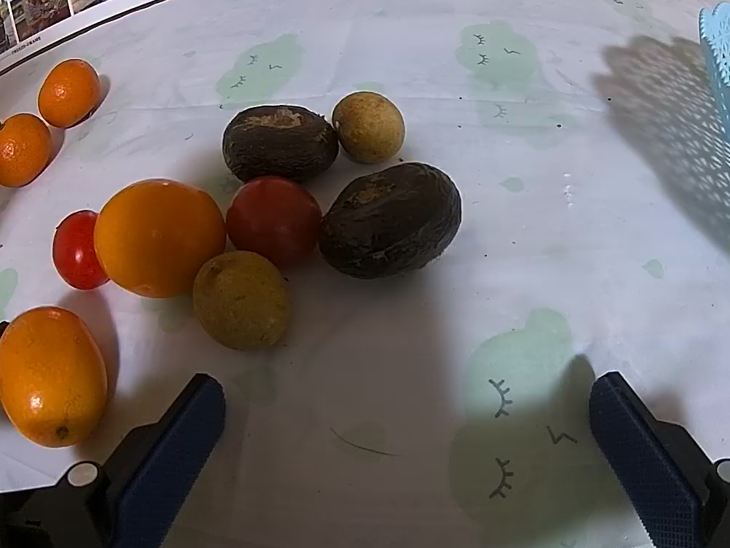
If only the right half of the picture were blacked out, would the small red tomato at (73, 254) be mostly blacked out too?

No

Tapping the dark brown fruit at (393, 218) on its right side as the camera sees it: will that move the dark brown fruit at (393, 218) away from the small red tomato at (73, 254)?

No

